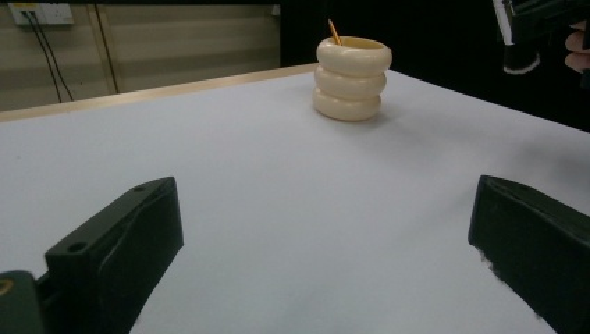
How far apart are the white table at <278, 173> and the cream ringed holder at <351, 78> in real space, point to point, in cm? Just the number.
17.3
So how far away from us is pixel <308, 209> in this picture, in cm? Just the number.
27.0
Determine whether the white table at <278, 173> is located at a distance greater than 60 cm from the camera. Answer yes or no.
No.
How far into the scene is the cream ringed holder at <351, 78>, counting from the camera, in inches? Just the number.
15.6
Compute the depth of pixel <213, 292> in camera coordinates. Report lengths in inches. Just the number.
7.7
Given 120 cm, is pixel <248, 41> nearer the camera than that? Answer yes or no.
No.
